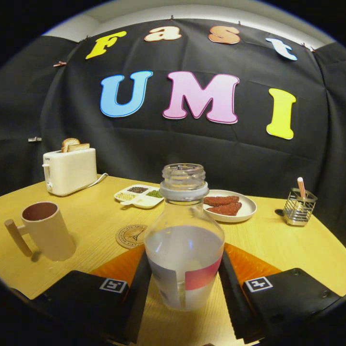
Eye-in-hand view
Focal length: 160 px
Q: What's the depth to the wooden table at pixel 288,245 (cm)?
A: 24.5 centimetres
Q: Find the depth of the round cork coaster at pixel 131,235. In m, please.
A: 0.276 metres
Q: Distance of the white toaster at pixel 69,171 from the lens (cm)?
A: 46.5 centimetres
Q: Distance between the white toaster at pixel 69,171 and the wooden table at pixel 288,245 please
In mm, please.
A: 685 millimetres
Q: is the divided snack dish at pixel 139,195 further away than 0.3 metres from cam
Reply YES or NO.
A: YES
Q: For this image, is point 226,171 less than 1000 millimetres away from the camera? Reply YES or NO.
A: YES
